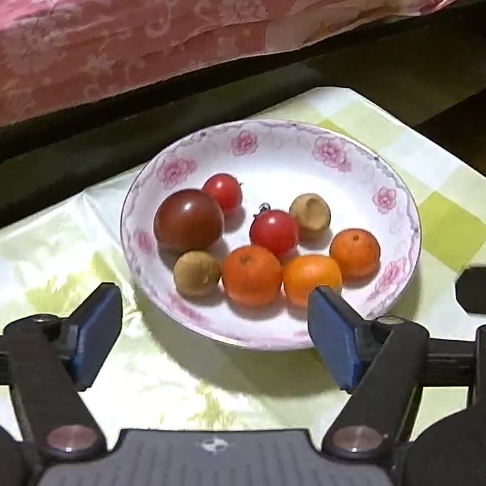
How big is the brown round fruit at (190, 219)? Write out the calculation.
Real size ≈ 4.1 cm
Opposite edges: (153, 225), (222, 215)
Size in pixels = √((222 - 153)² + (225 - 215)²) = 70 px
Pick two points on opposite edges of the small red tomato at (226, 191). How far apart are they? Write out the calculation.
Real size ≈ 2.6 cm
Opposite edges: (212, 176), (239, 205)
Size in pixels = √((239 - 212)² + (205 - 176)²) = 40 px
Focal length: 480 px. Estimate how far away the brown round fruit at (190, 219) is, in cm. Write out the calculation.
Depth = focal length × real size / size in pixels = 480 × 4.1 / 70 = 28.1 cm
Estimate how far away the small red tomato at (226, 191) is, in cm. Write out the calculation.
Depth = focal length × real size / size in pixels = 480 × 2.6 / 40 = 31.2 cm
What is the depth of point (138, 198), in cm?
31.0
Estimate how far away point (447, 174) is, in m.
0.356
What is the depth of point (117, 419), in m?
0.229
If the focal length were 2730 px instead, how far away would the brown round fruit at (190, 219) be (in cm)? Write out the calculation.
Depth = focal length × real size / size in pixels = 2730 × 4.1 / 70 = 159.9 cm
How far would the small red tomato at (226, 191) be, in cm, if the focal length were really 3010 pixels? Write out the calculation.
Depth = focal length × real size / size in pixels = 3010 × 2.6 / 40 = 195.7 cm
